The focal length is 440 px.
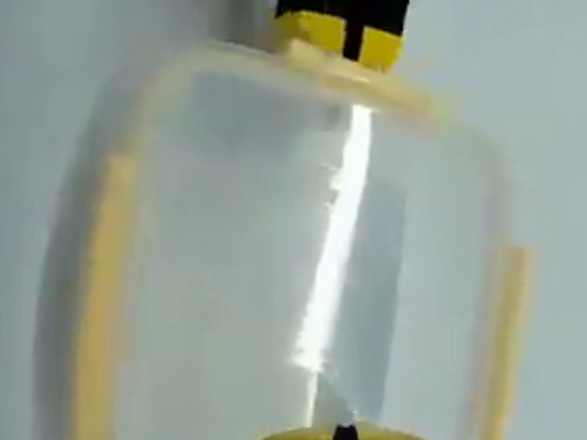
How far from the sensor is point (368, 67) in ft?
0.562

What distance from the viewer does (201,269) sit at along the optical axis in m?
0.194

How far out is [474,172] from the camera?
0.811ft

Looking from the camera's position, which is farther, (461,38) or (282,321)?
(461,38)

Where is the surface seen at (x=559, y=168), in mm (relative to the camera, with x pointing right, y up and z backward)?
(192, 40, -274)

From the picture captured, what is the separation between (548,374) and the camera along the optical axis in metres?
0.250

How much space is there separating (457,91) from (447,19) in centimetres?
5.6

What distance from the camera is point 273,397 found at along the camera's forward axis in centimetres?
19.5

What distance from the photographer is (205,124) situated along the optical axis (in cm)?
20.2

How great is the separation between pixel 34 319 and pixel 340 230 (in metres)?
0.153

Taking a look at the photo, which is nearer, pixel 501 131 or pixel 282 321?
pixel 282 321

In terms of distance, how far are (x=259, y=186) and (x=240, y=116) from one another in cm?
3.6

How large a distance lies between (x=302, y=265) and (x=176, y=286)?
60 mm

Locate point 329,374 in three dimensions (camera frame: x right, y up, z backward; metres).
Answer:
(0.017, -0.076, -0.205)

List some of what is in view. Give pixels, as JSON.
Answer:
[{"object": "clear storage box", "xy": [300, 302]}, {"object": "end latch", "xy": [358, 81]}]

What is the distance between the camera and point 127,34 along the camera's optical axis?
0.639 feet

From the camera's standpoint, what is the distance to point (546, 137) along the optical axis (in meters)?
0.274
